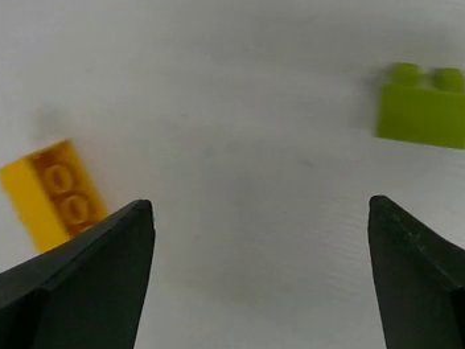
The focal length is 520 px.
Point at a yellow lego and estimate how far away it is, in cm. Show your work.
Position in the image: (52, 191)
Endpoints: (17, 213), (88, 176)
Apparent size = √((88 - 17)² + (213 - 176)²) = 80 px
True size ≈ 3.5 cm
Depth = focal length × true size / apparent size = 520 × 3.5 / 80 = 22.8 cm
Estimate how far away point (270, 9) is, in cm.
20.8
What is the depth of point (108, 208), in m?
0.254
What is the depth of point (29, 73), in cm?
24.5
